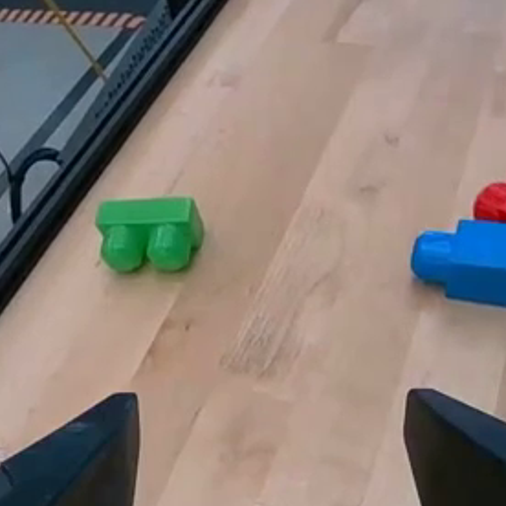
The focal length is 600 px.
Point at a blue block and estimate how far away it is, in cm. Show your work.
Pixel: (475, 261)
Edges: (466, 300), (476, 220)
Apparent span = √((476 - 466)² + (300 - 220)²) = 81 px
Real span ≈ 4.3 cm
Depth = focal length × real span / apparent span = 600 × 4.3 / 81 = 31.9 cm
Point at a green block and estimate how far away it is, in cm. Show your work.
Pixel: (153, 226)
Edges: (104, 237), (203, 232)
Apparent span = √((203 - 104)² + (237 - 232)²) = 99 px
Real span ≈ 6.3 cm
Depth = focal length × real span / apparent span = 600 × 6.3 / 99 = 38.2 cm
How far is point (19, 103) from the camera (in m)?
2.24
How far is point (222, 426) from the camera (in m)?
0.32
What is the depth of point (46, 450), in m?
0.08
